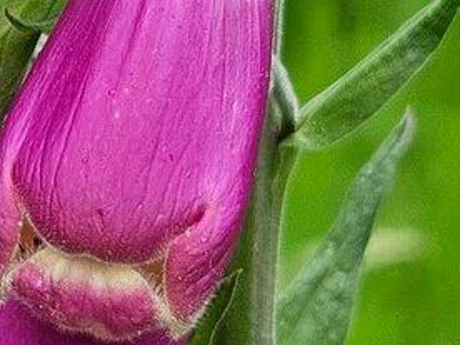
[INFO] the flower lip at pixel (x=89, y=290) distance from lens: 22.1 cm
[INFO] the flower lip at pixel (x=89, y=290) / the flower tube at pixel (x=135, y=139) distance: 1.3 cm
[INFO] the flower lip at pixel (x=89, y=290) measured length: 1.5 cm
